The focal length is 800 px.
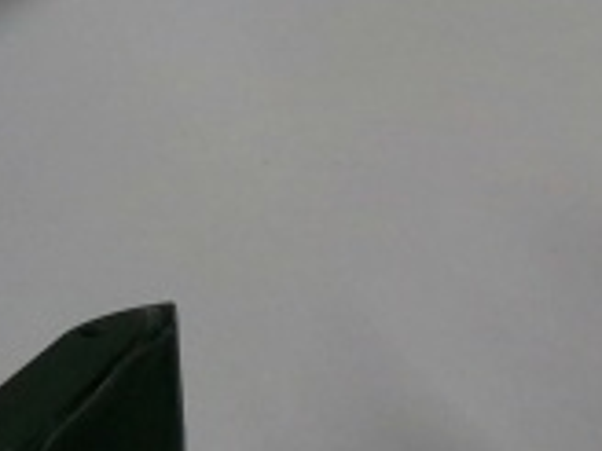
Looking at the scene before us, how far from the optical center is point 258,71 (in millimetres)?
267

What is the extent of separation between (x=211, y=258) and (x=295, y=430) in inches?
2.46

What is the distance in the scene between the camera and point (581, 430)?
14.3cm

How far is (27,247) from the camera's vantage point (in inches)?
9.93

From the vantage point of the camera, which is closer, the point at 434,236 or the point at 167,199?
the point at 434,236

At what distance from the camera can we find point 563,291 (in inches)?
6.49

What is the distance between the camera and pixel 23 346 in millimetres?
223

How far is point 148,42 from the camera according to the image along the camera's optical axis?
0.309m

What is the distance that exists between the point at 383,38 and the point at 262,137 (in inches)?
1.97

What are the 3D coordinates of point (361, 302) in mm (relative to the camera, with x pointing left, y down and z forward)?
(-14, 18, 186)

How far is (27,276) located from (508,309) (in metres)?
0.143

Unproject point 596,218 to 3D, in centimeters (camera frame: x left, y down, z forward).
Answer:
(-6.7, -0.2, 17.4)

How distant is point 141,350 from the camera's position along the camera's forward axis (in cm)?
8.4

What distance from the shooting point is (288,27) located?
278mm

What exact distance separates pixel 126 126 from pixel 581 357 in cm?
17.5

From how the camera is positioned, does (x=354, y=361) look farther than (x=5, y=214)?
No

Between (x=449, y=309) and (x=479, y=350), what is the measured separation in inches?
0.53

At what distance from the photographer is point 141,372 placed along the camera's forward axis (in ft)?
0.275

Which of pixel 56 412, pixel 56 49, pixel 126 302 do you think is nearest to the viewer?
pixel 56 412

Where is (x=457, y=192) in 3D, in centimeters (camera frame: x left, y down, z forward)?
(-3.9, -0.8, 19.6)

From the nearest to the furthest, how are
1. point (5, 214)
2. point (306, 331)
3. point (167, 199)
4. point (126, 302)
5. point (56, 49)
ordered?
point (306, 331) → point (126, 302) → point (167, 199) → point (5, 214) → point (56, 49)

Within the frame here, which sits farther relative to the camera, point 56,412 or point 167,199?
point 167,199
